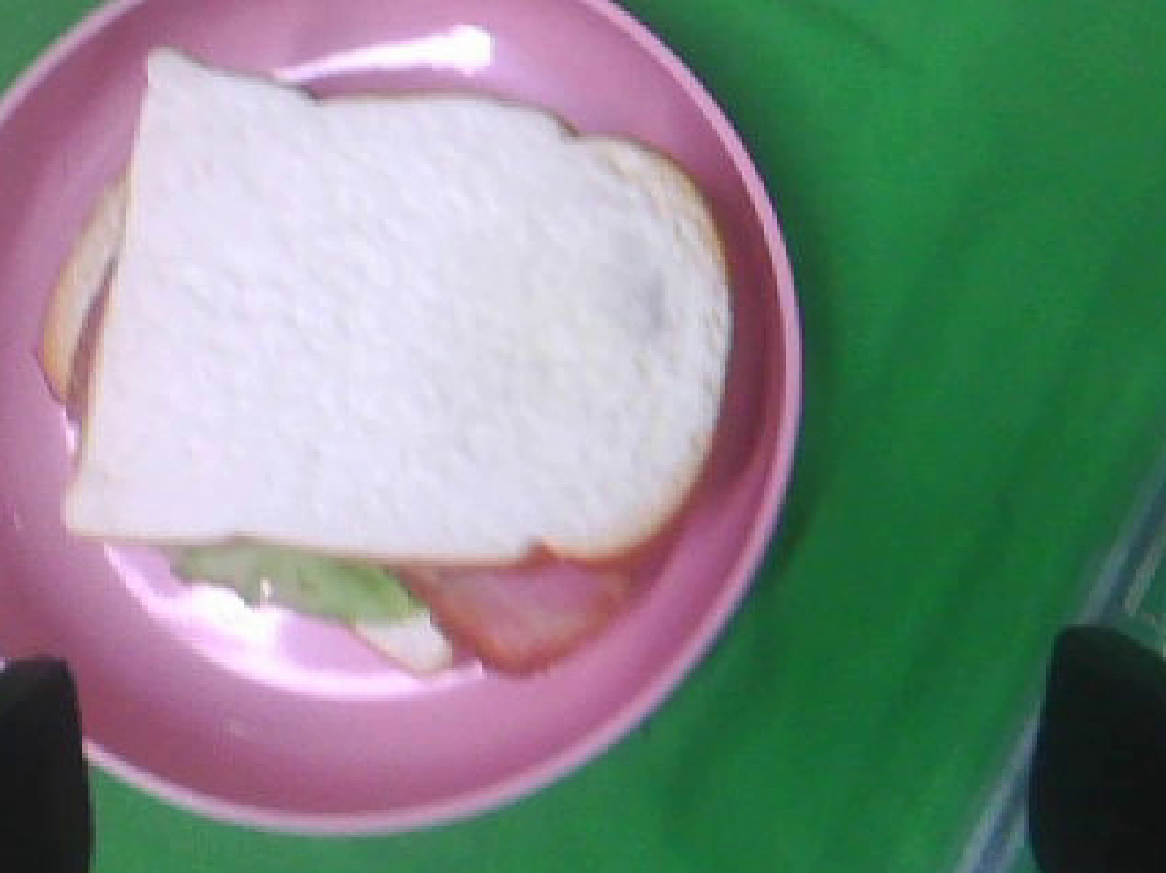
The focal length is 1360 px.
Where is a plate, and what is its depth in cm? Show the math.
Location: (247, 712)
Edges: (20, 77), (683, 677)
Size in the image = sqrt((683 - 20)**2 + (677 - 77)**2) = 894 px
True size ~ 20.2 cm
Distance from the camera = focal length * true size / size in the image = 1360 * 20.2 / 894 = 30.7 cm
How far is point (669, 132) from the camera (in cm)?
31.3
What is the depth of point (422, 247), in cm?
28.7
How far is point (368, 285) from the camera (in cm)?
28.7
